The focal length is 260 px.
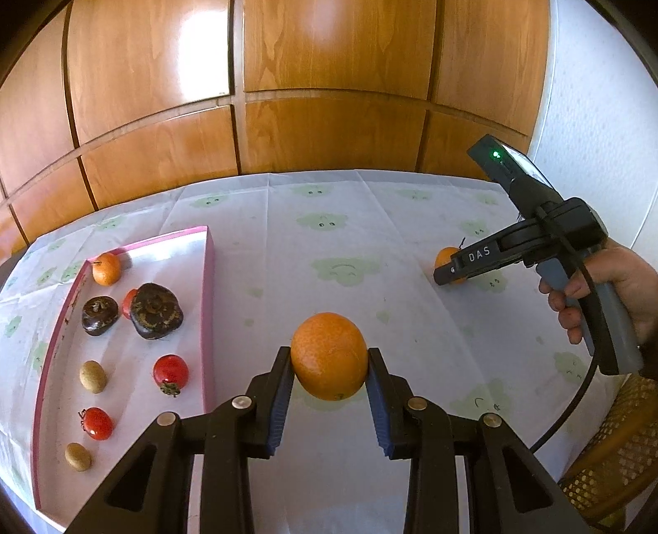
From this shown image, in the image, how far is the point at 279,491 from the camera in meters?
0.109

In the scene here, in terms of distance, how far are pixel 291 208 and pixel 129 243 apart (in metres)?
0.251

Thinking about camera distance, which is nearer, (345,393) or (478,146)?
(345,393)

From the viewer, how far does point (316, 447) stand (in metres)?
0.135

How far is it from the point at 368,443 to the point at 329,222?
26.5cm

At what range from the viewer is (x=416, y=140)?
19.19 inches

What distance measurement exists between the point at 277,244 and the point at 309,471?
0.234 m

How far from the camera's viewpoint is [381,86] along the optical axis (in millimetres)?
399

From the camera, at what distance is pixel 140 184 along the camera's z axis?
411 mm

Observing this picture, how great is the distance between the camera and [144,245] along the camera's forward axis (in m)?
0.243

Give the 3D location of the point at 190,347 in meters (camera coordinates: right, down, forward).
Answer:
(-0.114, 0.064, 0.180)

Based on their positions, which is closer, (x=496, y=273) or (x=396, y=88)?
(x=496, y=273)

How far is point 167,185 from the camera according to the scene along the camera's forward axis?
0.435 metres

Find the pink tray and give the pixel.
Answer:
(208, 313)

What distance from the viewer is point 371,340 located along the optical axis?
204 millimetres

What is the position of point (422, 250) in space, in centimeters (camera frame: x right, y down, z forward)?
(11.7, -2.2, 30.3)

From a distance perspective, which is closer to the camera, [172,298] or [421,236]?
[172,298]

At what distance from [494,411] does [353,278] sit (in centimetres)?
18.5
